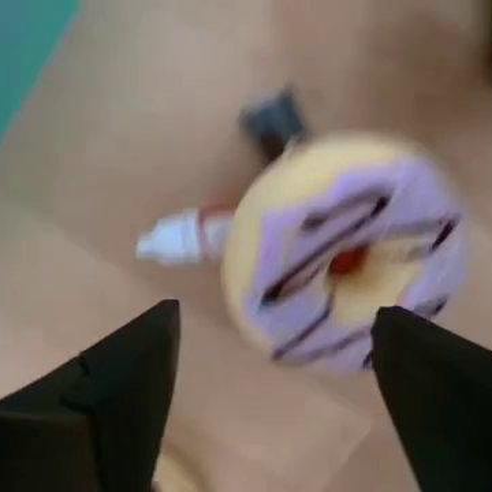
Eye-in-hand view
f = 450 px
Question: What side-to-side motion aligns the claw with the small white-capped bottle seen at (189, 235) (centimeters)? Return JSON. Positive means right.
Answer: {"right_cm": -2.8}

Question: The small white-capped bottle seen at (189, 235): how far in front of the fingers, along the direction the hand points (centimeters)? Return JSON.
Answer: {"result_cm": 6.0}

